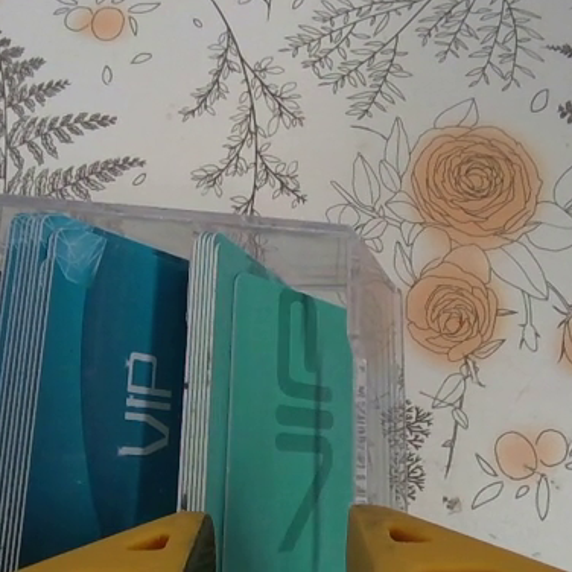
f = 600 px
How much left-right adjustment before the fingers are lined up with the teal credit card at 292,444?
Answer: 3 mm right.
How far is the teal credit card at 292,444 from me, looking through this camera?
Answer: Approx. 131 mm.
